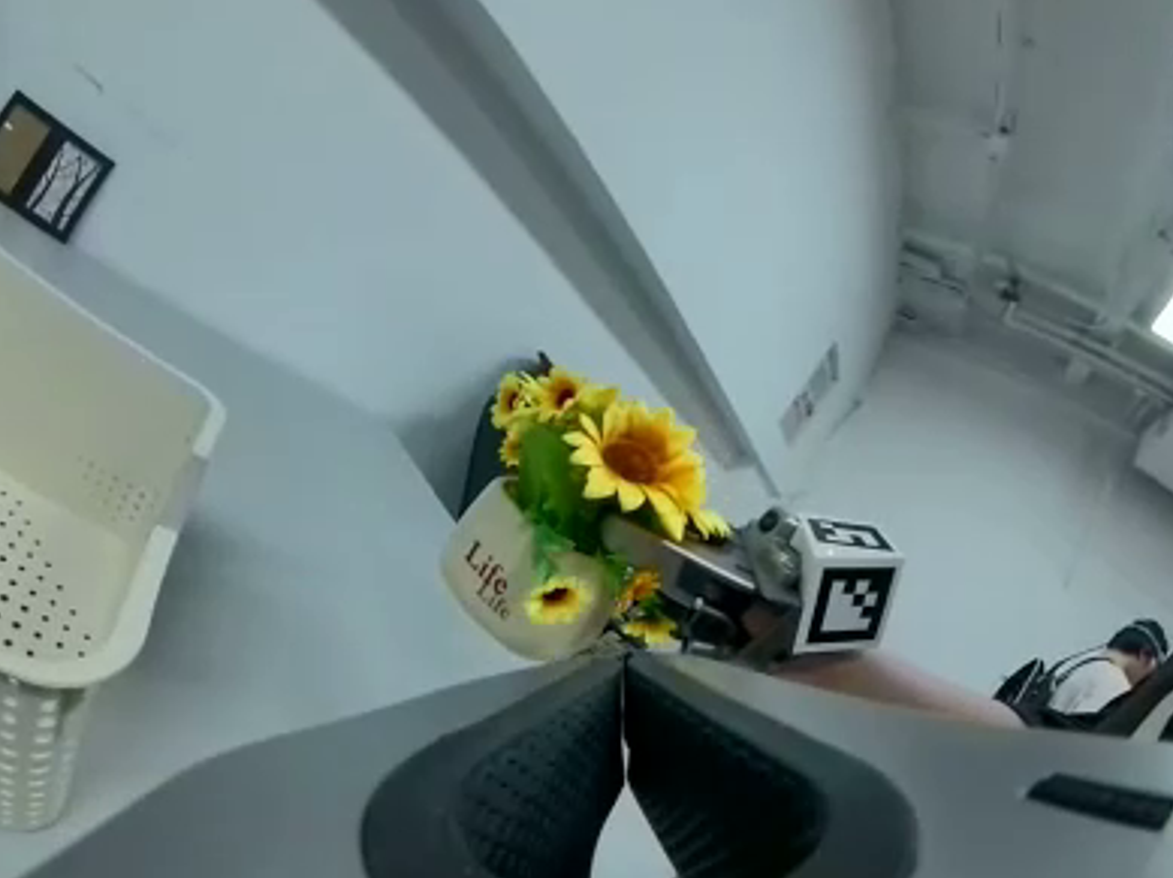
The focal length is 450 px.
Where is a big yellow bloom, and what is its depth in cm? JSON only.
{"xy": [637, 457], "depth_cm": 25.8}
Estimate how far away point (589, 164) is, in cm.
83.2
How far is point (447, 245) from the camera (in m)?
0.87
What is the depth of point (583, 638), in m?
0.26
